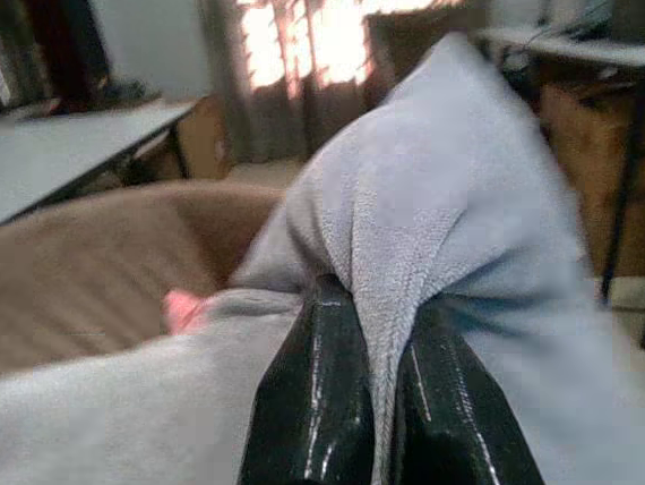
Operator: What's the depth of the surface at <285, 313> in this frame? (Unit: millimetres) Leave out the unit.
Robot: 141
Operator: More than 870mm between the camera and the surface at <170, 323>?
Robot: No
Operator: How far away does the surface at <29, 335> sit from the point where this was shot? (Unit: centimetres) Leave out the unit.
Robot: 50.9
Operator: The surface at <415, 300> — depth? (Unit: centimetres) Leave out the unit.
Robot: 7.6
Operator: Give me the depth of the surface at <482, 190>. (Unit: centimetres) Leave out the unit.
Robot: 10.4
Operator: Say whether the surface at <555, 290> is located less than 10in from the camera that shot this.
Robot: Yes
